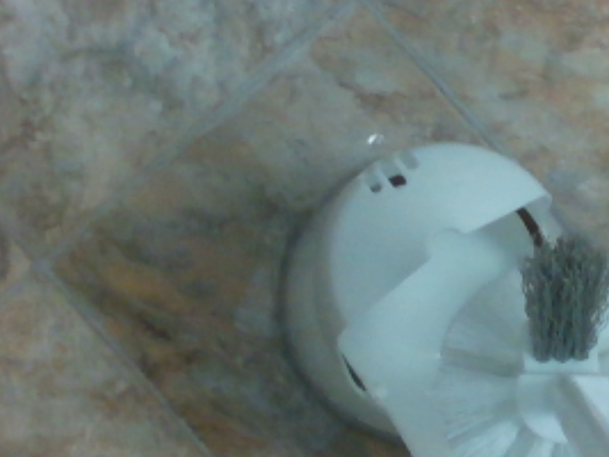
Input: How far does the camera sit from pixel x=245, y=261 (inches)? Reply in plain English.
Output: From where the picture was taken, pixel x=245, y=261 is about 26.2 inches away.
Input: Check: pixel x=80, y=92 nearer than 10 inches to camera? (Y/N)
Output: N
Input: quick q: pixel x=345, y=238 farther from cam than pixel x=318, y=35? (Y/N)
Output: N
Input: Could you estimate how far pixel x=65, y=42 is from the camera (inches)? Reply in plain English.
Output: From the lens, pixel x=65, y=42 is about 27.0 inches away.
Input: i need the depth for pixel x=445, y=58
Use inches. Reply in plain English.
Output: The image puts pixel x=445, y=58 at a depth of 26.4 inches.
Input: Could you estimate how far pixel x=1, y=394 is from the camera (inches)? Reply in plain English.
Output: Along the camera's viewing axis, pixel x=1, y=394 is 26.1 inches out.
